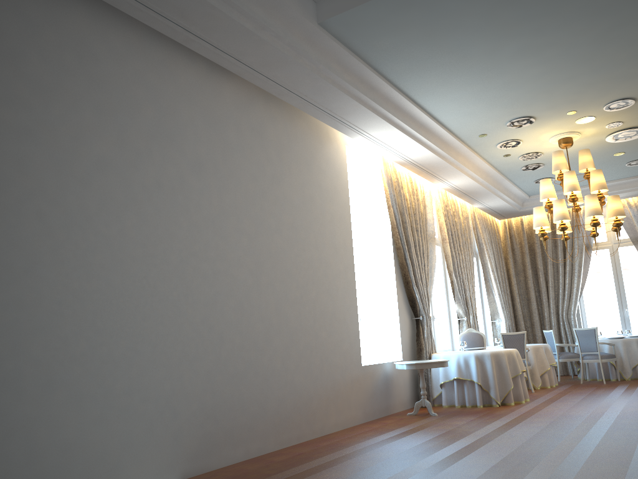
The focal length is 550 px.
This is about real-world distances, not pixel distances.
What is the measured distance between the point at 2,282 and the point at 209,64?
129 inches

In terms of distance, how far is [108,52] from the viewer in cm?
490

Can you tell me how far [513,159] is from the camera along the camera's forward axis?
414 inches

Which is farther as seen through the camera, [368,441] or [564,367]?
[564,367]

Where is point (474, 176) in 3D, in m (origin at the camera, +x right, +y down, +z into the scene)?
(3.02, -1.22, 10.75)

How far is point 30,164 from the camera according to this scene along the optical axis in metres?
4.14

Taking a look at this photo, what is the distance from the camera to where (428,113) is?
8.11 m

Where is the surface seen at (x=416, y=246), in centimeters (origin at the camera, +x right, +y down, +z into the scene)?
(171, 12, 972)

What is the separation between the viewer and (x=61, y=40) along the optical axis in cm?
452

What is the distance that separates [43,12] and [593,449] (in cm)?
605

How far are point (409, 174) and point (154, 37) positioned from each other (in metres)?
5.80

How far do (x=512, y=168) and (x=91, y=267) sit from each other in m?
8.87

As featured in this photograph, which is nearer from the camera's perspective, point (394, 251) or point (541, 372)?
point (394, 251)

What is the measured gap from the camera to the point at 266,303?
6243 millimetres

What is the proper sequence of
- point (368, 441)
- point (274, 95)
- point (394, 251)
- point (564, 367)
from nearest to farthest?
point (368, 441) < point (274, 95) < point (394, 251) < point (564, 367)

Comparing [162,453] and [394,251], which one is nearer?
[162,453]

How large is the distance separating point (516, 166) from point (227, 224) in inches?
282

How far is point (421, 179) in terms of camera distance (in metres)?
10.7

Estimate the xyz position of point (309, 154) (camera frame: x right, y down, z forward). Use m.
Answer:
(-0.12, -1.16, 7.53)

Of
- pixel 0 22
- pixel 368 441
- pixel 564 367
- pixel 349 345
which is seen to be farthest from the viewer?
pixel 564 367

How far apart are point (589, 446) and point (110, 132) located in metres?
5.22

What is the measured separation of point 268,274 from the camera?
250 inches

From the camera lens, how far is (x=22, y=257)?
13.0ft
